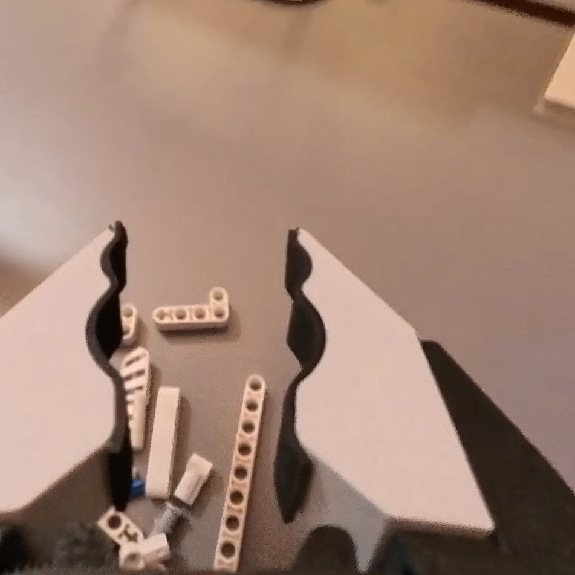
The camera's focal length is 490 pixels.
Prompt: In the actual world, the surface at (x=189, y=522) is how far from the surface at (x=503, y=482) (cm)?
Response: 12.6 cm

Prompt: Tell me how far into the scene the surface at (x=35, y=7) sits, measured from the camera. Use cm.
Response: 29.4 cm

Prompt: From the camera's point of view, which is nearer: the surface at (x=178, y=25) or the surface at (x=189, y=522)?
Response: the surface at (x=189, y=522)

